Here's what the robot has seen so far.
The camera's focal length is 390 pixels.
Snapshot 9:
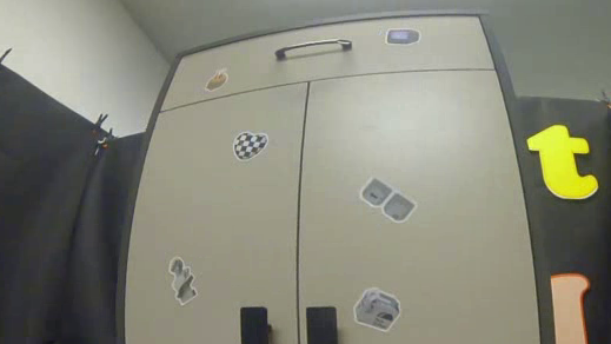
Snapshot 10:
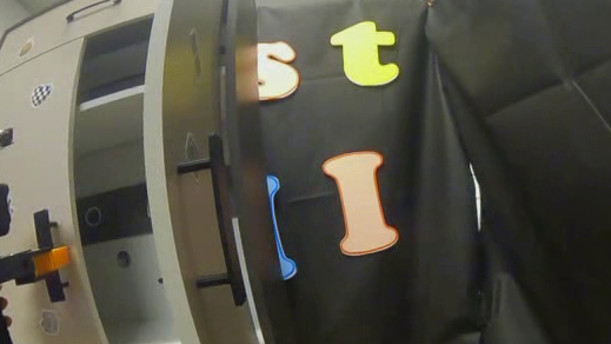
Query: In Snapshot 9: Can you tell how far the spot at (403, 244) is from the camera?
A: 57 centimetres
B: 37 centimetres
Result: B
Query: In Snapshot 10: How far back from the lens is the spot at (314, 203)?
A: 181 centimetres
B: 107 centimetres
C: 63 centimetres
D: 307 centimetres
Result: B
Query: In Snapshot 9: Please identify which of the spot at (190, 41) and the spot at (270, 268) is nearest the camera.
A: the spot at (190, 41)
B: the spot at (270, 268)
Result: B
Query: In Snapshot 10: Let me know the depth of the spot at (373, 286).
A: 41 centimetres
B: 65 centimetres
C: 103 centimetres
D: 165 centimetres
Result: C
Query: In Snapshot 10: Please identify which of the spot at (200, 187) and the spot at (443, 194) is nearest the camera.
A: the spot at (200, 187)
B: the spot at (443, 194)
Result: A
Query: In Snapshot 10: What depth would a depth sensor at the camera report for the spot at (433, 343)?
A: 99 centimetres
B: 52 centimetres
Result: A
